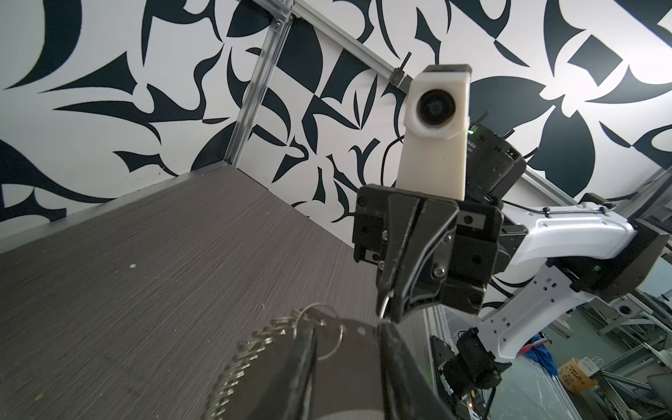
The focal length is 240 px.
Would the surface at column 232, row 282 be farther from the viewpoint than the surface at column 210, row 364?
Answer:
yep
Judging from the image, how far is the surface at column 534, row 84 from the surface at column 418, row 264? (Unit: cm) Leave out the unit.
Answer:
70.0
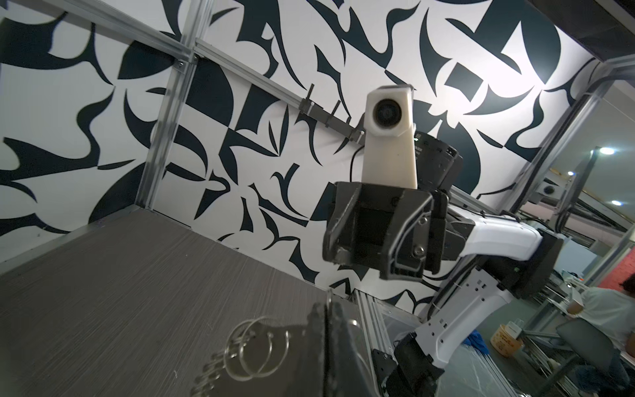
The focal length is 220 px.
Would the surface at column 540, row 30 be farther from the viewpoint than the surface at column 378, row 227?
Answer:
yep
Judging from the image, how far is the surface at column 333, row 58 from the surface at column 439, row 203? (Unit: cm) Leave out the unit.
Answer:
54.5
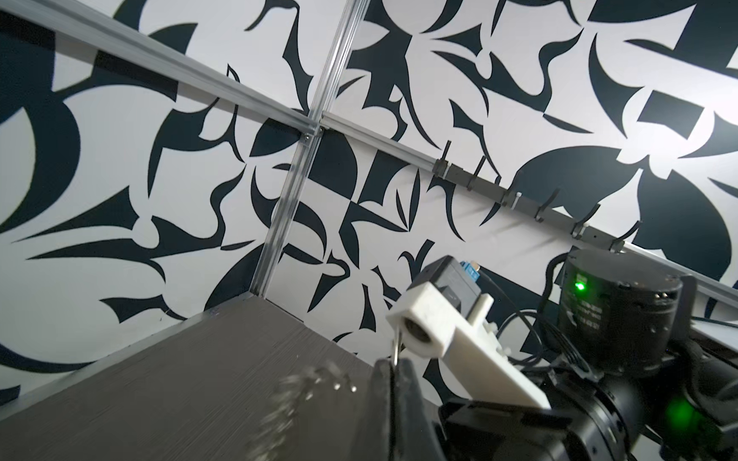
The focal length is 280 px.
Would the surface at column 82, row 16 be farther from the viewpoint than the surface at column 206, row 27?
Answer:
nope
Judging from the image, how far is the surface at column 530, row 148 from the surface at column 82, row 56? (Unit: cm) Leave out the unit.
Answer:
69.6
